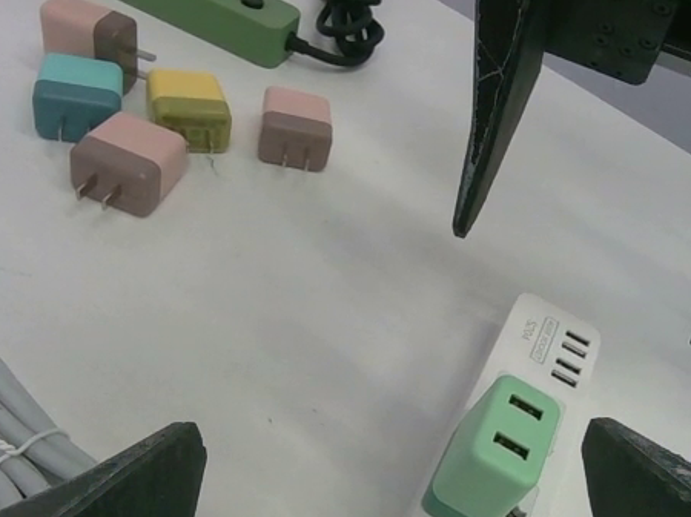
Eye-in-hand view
<question>Towing the plug at (493, 456) and the strip at (547, 352) away from the lens together, is the plug at (493, 456) the trailing one?</question>
<answer>Yes.</answer>
<question>Were both items moved onto the same ray from the camera without changing their distances, which would be the occluder, the strip at (547, 352) or the plug at (493, 456)?</question>
<answer>The plug.</answer>
